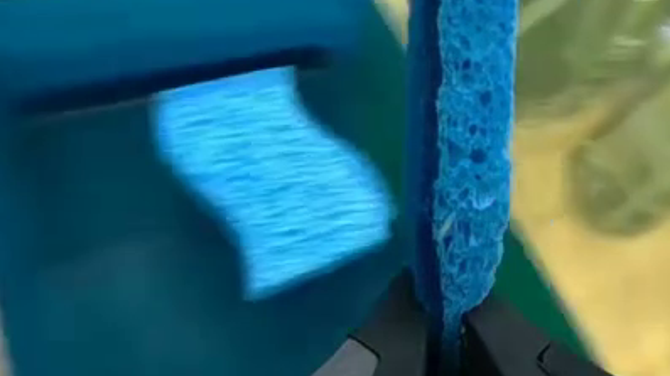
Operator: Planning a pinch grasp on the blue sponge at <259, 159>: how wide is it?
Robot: 0.07m
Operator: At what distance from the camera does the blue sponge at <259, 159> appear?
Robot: 0.24m
